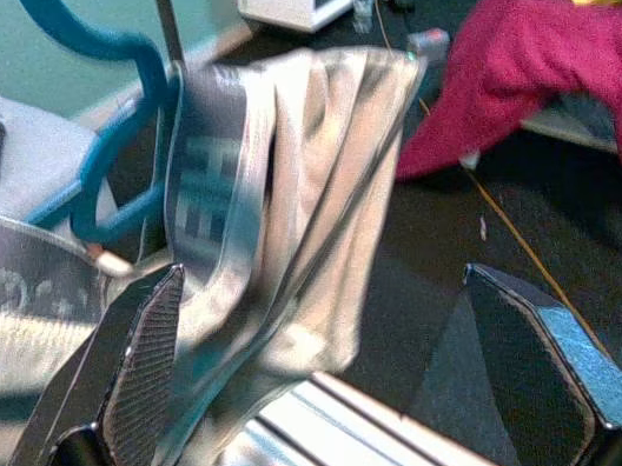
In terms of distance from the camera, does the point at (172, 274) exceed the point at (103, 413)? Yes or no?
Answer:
yes
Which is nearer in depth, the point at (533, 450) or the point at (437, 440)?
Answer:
In this photo, of the point at (533, 450) and the point at (437, 440), the one closer to the camera is the point at (533, 450).
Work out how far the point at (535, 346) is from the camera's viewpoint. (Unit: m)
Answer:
Seen from the camera, the point at (535, 346) lies at a depth of 0.08 m.
